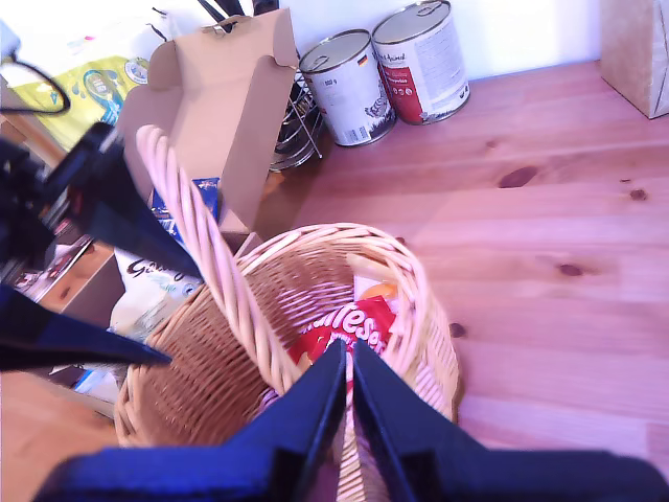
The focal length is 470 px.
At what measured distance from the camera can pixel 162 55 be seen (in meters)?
0.568

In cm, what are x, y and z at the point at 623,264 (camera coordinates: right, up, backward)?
(21.6, -0.8, -36.5)

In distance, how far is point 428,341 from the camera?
28.6 centimetres

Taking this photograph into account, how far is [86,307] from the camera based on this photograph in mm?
520

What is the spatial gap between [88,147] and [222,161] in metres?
0.312

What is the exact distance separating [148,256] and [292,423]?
0.202 m

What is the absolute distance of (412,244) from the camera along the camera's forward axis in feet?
1.537

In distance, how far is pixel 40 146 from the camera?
932 mm

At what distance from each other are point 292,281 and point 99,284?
10.56 inches

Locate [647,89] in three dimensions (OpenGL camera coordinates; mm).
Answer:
(288, 155, -446)

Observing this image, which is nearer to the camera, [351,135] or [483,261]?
[483,261]

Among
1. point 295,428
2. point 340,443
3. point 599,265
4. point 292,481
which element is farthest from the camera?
point 599,265

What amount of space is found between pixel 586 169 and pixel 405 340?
0.984 ft

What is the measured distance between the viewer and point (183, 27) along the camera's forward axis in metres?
0.722

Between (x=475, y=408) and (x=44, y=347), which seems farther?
(x=475, y=408)

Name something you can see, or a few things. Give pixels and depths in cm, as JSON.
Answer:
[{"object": "wooden table", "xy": [544, 241], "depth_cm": 41.0}, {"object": "brown paper bag", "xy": [637, 52], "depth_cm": 44.4}, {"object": "basket", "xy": [418, 282], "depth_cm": 28.2}, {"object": "red-orange bag", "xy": [349, 329], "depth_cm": 34.2}]

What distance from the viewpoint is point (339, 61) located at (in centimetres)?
56.2

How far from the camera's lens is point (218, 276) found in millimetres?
228
